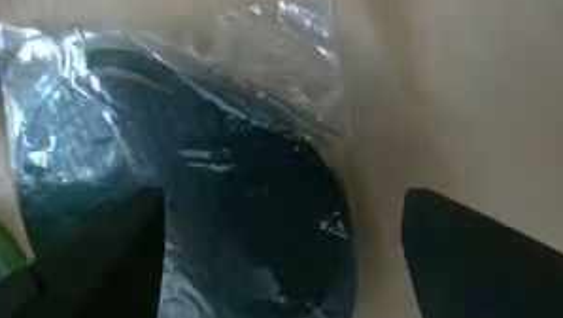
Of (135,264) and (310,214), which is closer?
(135,264)

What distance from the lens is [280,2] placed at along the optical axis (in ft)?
0.44

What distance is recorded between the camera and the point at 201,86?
0.453ft

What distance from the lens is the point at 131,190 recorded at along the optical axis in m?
0.15

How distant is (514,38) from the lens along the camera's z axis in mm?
120

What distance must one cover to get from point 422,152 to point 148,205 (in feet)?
0.20

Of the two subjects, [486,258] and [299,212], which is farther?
[299,212]

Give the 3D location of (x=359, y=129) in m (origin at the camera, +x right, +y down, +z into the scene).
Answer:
(0.017, -0.006, 0.135)

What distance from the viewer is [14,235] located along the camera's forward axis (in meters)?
0.18

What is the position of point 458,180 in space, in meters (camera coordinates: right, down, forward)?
(0.036, 0.004, 0.130)

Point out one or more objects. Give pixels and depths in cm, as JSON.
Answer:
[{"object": "wrapped dark disc", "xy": [221, 228], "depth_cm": 13.9}]

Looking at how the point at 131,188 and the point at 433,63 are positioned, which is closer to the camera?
the point at 433,63

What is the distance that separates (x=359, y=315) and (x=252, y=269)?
27 mm

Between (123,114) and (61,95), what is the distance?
0.073 ft

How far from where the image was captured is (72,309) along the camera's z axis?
0.06 m

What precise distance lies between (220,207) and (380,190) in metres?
0.04

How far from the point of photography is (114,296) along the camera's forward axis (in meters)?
0.08

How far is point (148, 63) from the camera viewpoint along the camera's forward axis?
0.14 meters
